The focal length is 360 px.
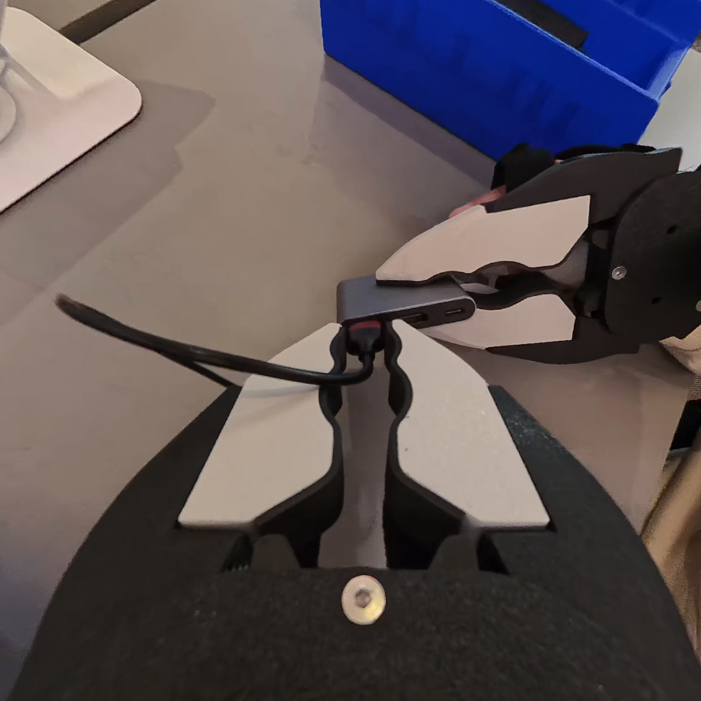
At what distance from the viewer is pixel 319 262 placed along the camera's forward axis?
274mm

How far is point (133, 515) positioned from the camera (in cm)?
6.5

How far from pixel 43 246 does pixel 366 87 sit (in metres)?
0.297

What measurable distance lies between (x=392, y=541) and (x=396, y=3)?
0.377 m

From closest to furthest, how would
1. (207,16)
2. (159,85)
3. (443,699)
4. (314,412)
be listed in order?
(443,699) < (314,412) < (159,85) < (207,16)

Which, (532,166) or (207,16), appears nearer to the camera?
(532,166)

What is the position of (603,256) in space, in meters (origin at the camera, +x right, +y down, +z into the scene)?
(0.111, -0.041, 0.149)

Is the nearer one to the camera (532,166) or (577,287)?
(532,166)

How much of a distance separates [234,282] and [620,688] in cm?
26.6

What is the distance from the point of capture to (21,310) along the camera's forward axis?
245 millimetres

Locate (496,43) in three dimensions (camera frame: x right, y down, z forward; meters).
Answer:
(0.102, -0.212, 0.243)

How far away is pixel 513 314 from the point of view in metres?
0.164

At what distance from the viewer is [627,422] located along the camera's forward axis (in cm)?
25.1

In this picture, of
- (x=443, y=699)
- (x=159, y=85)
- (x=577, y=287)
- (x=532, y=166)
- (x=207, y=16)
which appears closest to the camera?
(x=443, y=699)

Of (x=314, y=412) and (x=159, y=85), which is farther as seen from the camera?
(x=159, y=85)

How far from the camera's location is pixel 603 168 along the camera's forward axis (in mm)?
131

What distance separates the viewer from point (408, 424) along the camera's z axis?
3.21 inches

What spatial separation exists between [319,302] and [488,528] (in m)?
0.218

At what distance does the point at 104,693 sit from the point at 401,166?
0.342 metres

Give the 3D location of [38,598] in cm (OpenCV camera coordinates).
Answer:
(-16.3, 13.1, 19.6)

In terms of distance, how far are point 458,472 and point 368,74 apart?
38.4 cm

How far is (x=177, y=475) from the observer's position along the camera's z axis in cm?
7.2

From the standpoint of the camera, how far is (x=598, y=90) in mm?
226
